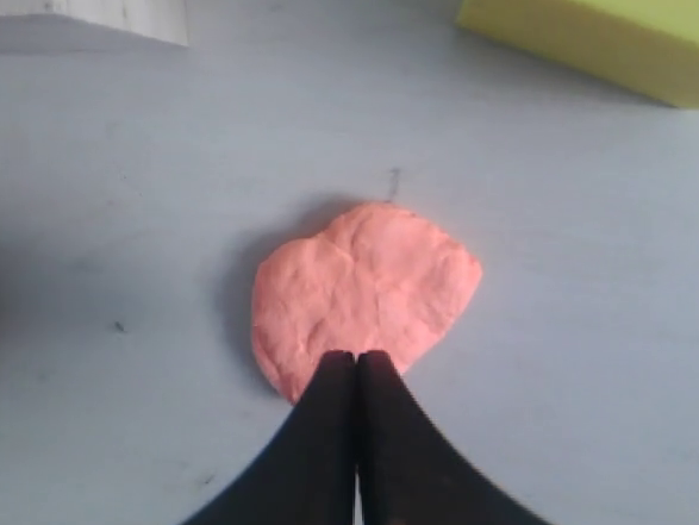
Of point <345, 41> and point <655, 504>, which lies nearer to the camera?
Point <345, 41>
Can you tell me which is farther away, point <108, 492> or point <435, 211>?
Point <108, 492>
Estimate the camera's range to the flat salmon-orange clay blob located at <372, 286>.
5.9 inches
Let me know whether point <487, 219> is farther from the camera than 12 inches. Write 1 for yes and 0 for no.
0
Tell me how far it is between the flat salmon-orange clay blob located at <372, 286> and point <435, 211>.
1.0 inches
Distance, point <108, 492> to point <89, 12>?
5.7 inches
